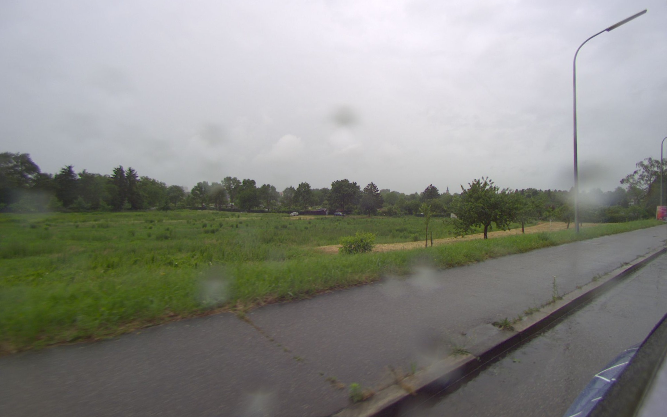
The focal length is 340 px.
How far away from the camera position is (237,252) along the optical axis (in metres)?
25.9

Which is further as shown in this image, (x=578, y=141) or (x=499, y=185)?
(x=499, y=185)

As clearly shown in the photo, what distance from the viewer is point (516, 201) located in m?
32.9

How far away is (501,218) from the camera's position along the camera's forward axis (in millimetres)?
33074

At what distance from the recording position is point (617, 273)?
7074 millimetres

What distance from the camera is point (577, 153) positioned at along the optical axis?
587 inches

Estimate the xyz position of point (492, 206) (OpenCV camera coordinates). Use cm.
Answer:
(1607, 16, 3397)

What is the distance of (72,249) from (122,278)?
14597mm

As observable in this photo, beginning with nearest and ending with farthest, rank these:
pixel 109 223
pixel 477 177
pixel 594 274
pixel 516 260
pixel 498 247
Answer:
pixel 594 274, pixel 516 260, pixel 498 247, pixel 477 177, pixel 109 223

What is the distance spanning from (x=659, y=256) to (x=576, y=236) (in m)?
2.93

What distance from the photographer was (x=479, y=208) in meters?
34.3

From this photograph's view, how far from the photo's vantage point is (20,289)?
1458 cm

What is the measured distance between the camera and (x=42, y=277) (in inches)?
653

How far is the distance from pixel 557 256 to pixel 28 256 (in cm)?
3127

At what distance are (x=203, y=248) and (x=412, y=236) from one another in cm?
2835

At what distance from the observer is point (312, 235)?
3943 centimetres

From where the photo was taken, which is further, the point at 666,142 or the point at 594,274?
the point at 666,142

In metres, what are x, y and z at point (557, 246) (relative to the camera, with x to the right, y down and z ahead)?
(7.17, 1.27, 10.82)

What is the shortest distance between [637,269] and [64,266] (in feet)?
80.4

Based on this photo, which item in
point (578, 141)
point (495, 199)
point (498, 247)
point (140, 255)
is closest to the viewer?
point (498, 247)

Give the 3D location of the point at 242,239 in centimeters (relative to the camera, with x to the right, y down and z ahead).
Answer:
(-875, 342, 3495)

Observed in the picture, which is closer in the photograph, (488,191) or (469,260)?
(469,260)

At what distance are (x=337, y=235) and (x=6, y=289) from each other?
95.0 feet
